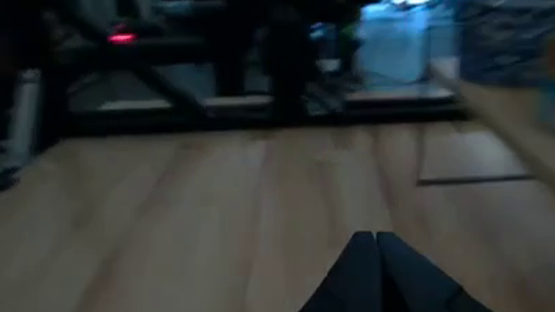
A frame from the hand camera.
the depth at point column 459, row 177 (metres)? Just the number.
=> 0.530
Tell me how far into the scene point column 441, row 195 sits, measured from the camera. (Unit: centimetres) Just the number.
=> 49.3
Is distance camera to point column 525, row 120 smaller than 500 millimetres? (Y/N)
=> Y
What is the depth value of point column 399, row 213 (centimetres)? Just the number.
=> 46.6
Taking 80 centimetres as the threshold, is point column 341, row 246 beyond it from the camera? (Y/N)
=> N
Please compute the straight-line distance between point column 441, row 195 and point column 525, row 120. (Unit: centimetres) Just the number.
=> 22.1
